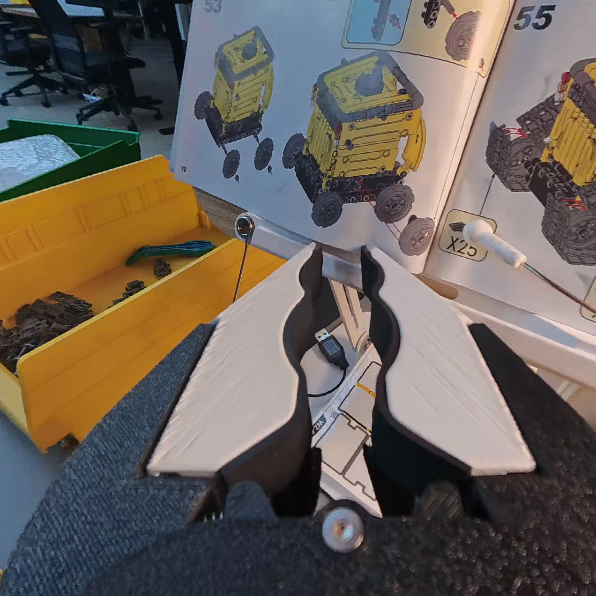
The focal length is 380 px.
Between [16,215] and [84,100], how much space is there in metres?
4.51

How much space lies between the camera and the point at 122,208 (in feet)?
1.47

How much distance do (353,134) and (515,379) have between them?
0.365 ft

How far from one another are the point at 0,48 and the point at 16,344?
4.64 meters

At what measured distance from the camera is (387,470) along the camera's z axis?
7.7cm

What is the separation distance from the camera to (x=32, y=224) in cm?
39.3

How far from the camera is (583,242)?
11.6 centimetres

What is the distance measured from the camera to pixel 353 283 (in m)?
0.16

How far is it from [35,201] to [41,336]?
5.62 inches

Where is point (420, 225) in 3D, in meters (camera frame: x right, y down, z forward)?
(0.050, -0.029, 0.141)

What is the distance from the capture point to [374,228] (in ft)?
0.48

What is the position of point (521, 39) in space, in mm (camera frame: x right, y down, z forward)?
(79, -91, 118)

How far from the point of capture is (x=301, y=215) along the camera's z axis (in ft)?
0.55

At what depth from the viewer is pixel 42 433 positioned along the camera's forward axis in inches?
10.05

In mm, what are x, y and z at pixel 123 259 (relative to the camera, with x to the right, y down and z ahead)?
(-195, -47, 470)

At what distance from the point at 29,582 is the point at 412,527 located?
0.168 ft

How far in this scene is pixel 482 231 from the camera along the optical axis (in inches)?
5.13

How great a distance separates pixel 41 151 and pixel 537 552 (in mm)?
630
